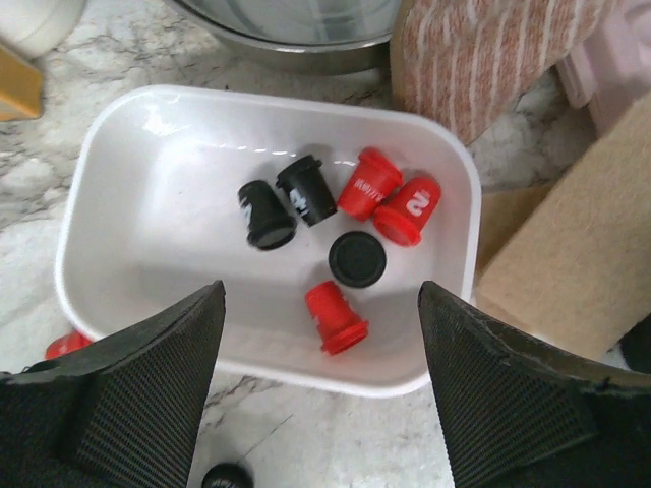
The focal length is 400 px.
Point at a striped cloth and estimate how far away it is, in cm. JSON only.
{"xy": [464, 55], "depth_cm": 24.8}
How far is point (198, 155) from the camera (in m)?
0.30
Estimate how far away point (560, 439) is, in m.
0.06
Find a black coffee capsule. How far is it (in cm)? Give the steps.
Position in the image: (301, 180)
Edge pixels: (293, 164), (323, 219)
Size in the image = sqrt((323 - 293)^2 + (219 - 164)^2) = 63 px
Actual size ≈ 4.2 cm
Distance from the camera = focal length * actual size / size in the image = 400 * 4.2 / 63 = 26.7 cm
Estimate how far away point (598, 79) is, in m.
0.25
